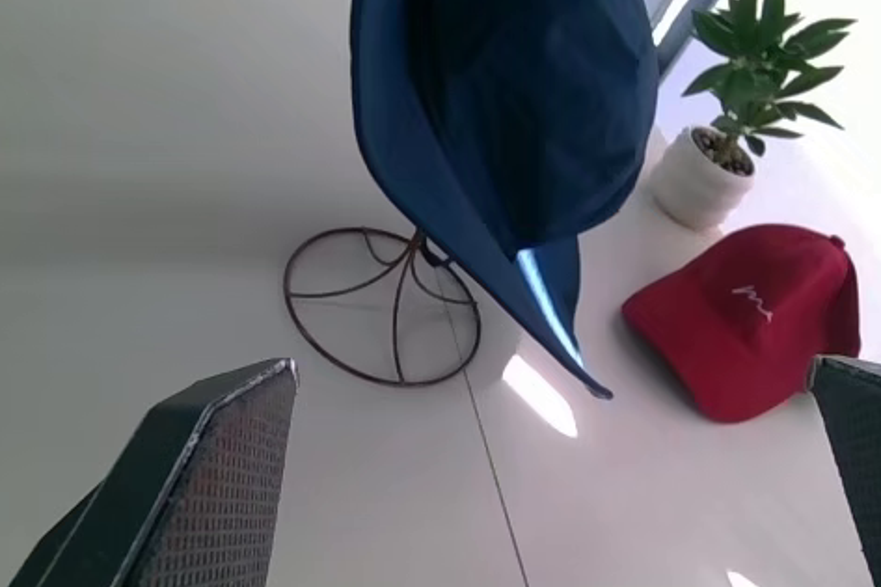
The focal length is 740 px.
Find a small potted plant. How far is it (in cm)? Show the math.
Pixel: (736, 112)
Edge pixels: (724, 218), (785, 7)
Size in pixels = √((785 − 724)² + (218 − 7)²) = 220 px
Real size ≈ 22.9 cm
Distance from the camera = focal length × real size / size in pixels = 740 × 22.9 / 220 = 77.0 cm
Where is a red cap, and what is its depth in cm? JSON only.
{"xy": [744, 315], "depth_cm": 67.7}
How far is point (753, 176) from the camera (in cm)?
84.3
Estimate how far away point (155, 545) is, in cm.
6.3
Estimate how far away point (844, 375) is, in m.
0.096
